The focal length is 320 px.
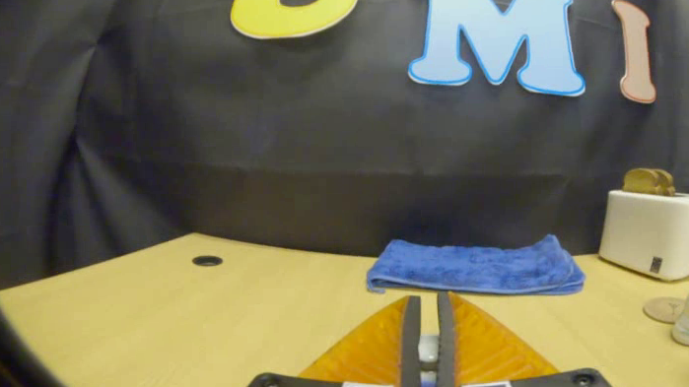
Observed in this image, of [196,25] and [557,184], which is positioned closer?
[557,184]

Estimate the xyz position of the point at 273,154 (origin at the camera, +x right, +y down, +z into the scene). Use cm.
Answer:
(-14.3, -8.4, 60.9)

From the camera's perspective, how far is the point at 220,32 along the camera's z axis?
0.598 metres

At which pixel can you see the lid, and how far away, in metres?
[429,348], 0.090 metres

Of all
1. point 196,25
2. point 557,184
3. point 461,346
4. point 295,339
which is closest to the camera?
point 461,346

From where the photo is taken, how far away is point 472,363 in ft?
0.243

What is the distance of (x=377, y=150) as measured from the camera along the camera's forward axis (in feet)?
1.861

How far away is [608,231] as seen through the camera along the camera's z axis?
453 mm

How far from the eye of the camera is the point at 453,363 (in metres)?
0.075

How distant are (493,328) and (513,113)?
539 mm

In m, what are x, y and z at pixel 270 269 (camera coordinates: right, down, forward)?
(-0.134, 0.150, 0.530)

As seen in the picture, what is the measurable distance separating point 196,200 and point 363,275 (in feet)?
1.377

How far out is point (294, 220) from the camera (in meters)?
0.628

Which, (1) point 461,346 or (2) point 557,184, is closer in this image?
(1) point 461,346

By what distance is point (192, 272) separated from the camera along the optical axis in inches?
18.87

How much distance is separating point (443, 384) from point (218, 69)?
2.364 feet

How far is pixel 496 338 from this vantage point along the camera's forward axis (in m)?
0.087

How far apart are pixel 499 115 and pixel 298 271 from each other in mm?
484
